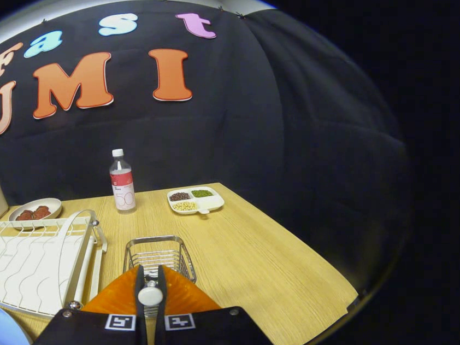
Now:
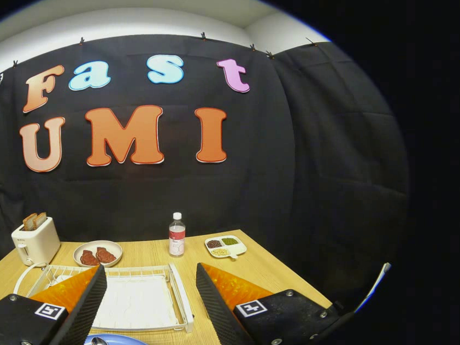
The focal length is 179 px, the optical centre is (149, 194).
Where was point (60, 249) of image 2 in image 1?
[7, 212]
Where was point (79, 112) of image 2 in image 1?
[29, 73]
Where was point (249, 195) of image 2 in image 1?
[228, 141]
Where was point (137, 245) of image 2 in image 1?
[85, 202]
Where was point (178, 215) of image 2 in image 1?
[119, 151]
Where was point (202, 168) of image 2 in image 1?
[162, 108]
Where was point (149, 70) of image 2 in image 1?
[101, 27]
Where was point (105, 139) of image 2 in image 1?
[51, 90]
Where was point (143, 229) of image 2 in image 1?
[97, 186]
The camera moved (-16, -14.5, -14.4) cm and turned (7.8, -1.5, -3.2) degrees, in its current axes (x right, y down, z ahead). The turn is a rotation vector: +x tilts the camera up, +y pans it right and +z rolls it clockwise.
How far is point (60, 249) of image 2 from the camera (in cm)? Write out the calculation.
Same point in image 1: (7, 212)
Lens distortion: too large to triangulate
Depth by eye ≈ 68.5 cm
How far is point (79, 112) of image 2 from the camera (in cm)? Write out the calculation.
Same point in image 1: (29, 73)
Lens distortion: too large to triangulate
Depth by eye ≈ 70.4 cm
